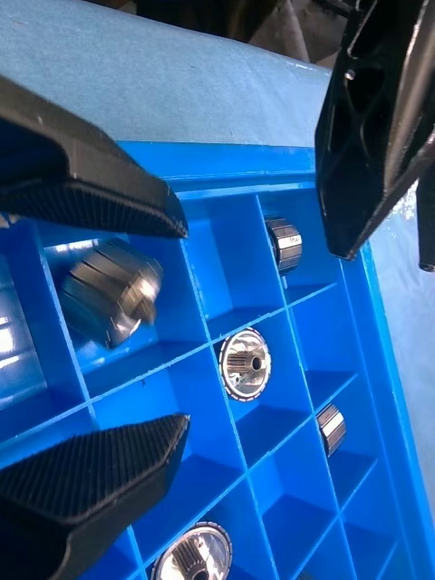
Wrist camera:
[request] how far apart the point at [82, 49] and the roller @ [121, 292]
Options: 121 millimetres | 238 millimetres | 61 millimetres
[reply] 121 millimetres
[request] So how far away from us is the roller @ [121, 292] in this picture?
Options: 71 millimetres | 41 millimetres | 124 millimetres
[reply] 124 millimetres
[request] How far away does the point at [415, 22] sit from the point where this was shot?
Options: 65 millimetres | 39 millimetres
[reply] 65 millimetres
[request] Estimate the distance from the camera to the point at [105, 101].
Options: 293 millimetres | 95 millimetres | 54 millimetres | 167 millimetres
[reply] 167 millimetres
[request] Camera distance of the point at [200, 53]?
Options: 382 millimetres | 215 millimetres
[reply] 215 millimetres
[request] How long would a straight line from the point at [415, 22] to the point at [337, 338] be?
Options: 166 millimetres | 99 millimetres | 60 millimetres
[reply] 166 millimetres
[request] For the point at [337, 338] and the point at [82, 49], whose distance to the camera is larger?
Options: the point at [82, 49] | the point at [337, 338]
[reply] the point at [337, 338]
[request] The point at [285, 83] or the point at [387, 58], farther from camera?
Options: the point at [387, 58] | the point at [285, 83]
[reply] the point at [285, 83]
